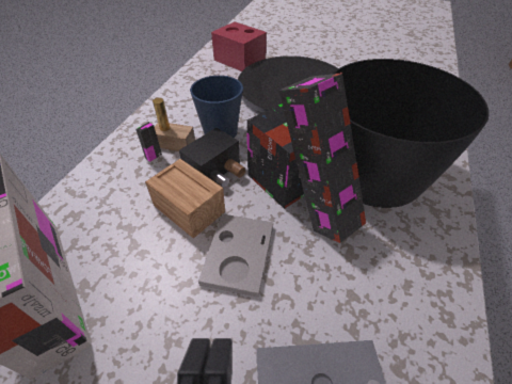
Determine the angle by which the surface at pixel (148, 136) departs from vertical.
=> 0 deg
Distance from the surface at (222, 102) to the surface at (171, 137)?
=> 10cm
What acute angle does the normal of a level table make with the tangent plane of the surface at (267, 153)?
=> 0 deg
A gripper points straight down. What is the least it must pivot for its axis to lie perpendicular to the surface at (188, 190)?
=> 1 deg
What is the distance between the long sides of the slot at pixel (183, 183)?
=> 3cm
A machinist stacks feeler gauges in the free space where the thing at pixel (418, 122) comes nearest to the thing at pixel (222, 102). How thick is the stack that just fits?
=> 13cm
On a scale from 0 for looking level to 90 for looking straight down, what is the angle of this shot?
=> 48 deg
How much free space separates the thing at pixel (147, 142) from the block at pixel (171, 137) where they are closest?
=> 1cm
